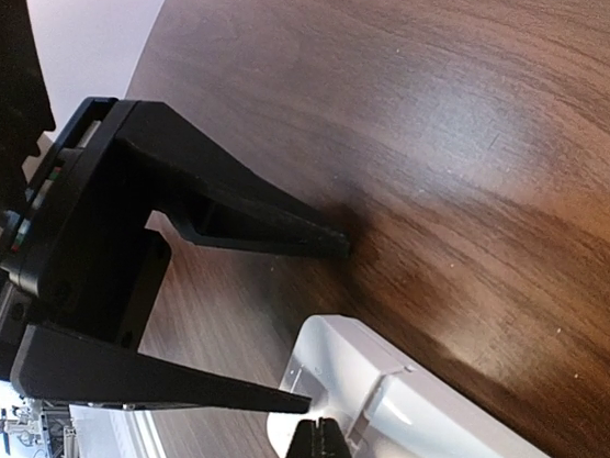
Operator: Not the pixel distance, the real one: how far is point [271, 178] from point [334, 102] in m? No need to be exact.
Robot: 0.04 meters
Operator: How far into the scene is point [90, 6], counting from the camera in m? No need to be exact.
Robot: 0.43 meters
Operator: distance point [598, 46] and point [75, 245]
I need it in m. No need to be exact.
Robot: 0.15 meters
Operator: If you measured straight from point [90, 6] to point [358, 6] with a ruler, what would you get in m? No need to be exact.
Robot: 0.51 meters
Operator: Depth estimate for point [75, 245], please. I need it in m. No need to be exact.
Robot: 0.09 meters
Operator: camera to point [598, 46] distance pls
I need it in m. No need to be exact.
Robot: 0.07 meters
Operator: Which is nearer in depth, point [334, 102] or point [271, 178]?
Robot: point [334, 102]
